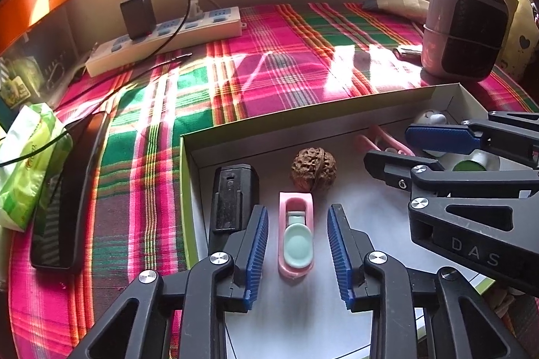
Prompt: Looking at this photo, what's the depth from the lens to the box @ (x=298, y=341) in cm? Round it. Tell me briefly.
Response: The camera is 10 centimetres from the box @ (x=298, y=341).

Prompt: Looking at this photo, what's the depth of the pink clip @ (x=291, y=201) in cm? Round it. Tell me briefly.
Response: The camera is 13 centimetres from the pink clip @ (x=291, y=201).

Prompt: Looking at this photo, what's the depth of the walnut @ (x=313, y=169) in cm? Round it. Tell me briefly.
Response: The camera is 14 centimetres from the walnut @ (x=313, y=169).

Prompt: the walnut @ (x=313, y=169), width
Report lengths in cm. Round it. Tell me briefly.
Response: About 3 centimetres across.

